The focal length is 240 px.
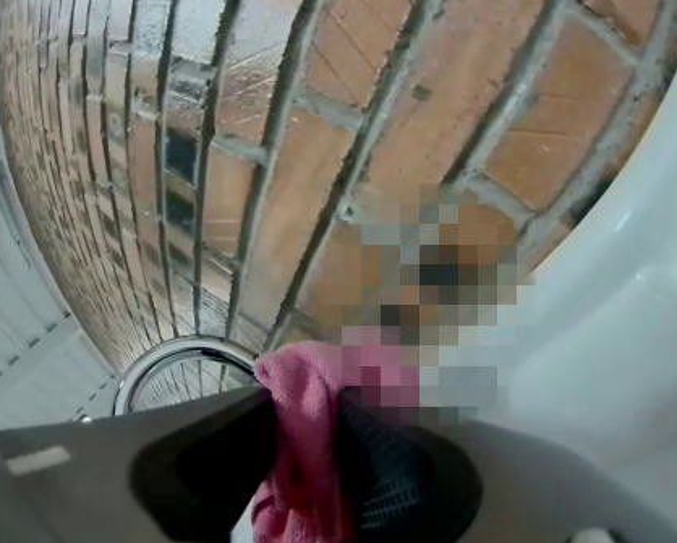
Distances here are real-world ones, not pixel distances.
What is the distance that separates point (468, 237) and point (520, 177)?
0.049 m

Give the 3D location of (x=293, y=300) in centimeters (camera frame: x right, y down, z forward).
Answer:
(-4.4, 3.0, 24.2)

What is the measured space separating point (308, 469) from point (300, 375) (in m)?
0.045

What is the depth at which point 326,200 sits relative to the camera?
172 millimetres

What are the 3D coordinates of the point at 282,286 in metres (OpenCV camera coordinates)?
(-0.055, 0.014, 0.236)

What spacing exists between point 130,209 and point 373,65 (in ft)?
1.103

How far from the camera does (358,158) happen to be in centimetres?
14.9

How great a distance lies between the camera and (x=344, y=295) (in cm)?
21.6

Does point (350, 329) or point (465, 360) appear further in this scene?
point (350, 329)

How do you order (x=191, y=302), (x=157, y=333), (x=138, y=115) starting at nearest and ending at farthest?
(x=138, y=115) < (x=191, y=302) < (x=157, y=333)

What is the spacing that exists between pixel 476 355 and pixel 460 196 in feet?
0.401

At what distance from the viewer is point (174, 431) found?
0.049 meters

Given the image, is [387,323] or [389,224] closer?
[389,224]

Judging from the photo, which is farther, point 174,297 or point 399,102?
point 174,297

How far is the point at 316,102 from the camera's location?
136 millimetres

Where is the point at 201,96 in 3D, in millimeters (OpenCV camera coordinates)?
(-104, -139, 149)

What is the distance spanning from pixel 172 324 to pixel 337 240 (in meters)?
0.403

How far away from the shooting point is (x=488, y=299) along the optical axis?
0.171 metres

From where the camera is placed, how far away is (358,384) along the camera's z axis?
0.102 meters

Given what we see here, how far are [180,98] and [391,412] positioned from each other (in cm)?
25.7

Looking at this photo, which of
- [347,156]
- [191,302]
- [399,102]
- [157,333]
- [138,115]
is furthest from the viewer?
[157,333]

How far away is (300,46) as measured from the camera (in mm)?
116

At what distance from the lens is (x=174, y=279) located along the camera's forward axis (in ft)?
1.004
